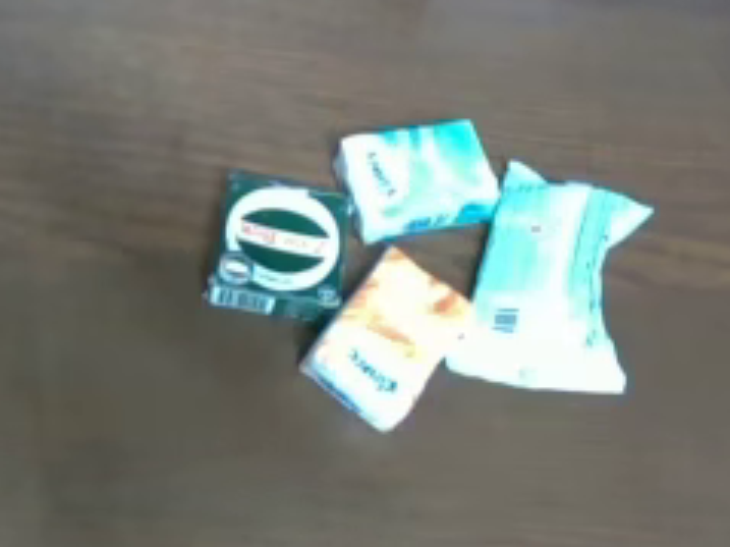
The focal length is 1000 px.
### If paint floods the photo upward from the bottom, does the teal packet located at (x=419, y=181) stay clear of it longer than the green packet located at (x=276, y=267)?
yes

### Cutting the photo along a vertical line between the teal packet located at (x=419, y=181) and the green packet located at (x=276, y=267), which half, right or left, would the teal packet located at (x=419, y=181) end up in?
right

### If the robot clears objects from left to right in the image, which does it pick first, the green packet located at (x=276, y=267) or the teal packet located at (x=419, y=181)?
the green packet

### With scissors working up from the picture's bottom, which of the green packet located at (x=276, y=267) or the teal packet located at (x=419, y=181) do they reach first?
the green packet

